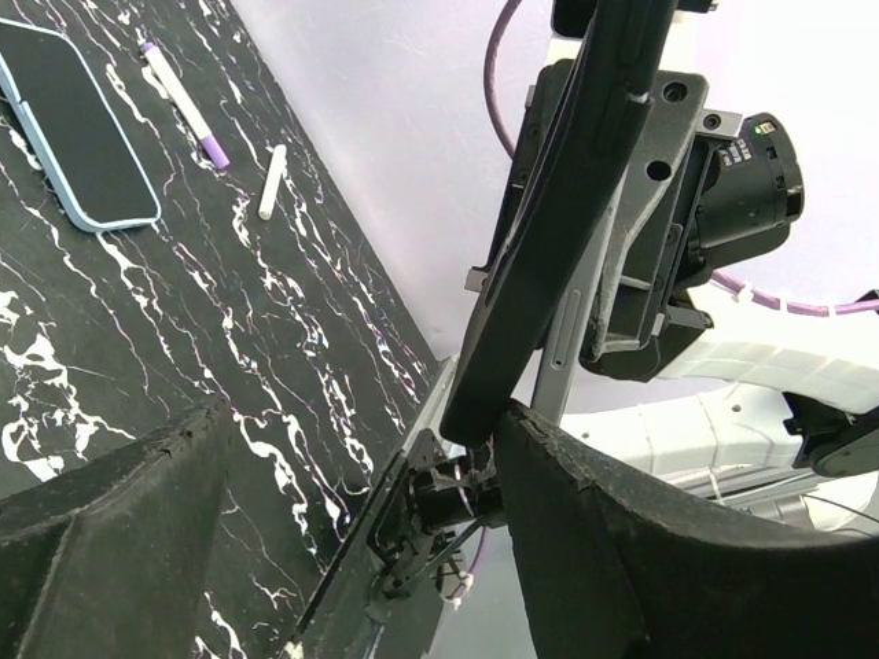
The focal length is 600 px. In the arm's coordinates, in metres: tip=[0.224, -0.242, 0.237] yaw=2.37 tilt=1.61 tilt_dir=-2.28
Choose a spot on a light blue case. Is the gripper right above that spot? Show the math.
Light blue case: pixel (52, 168)
Going straight down, the gripper lands at: (361, 405)
Gap right in the picture ≈ -0.056 m
Gap up in the picture ≈ 0.244 m
Picture right, in the arm's axes = (cos(yaw), sin(yaw)) = (cos(2.37), sin(2.37)) = (-0.717, 0.697)
Picture up, in the arm's axes = (-sin(yaw), cos(yaw)) = (-0.697, -0.717)
Move = gap right · picture right + gap up · picture up = -0.056 · (-0.717, 0.697) + 0.244 · (-0.697, -0.717) = (-0.130, -0.214) m
Goal = tip + move = (0.224, -0.242) + (-0.130, -0.214) = (0.094, -0.456) m
Distance to move = √((-0.130)² + (-0.214)²) = 0.250 m
Lined up (within 0.02 m)? 0.250 ≥ 0.02, so no
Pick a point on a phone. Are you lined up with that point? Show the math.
Phone: pixel (84, 151)
Going straight down, the gripper lands at: (361, 405)
Gap right in the picture ≈ -0.047 m
Gap up in the picture ≈ 0.276 m
Picture right, in the arm's axes = (cos(yaw), sin(yaw)) = (cos(2.37), sin(2.37)) = (-0.717, 0.697)
Picture up, in the arm's axes = (-sin(yaw), cos(yaw)) = (-0.697, -0.717)
Move = gap right · picture right + gap up · picture up = -0.047 · (-0.717, 0.697) + 0.276 · (-0.697, -0.717) = (-0.159, -0.231) m
Goal = tip + move = (0.224, -0.242) + (-0.159, -0.231) = (0.065, -0.473) m
Distance to move = √((-0.159)² + (-0.231)²) = 0.280 m
Lined up (within 0.02 m)? 0.280 ≥ 0.02, so no
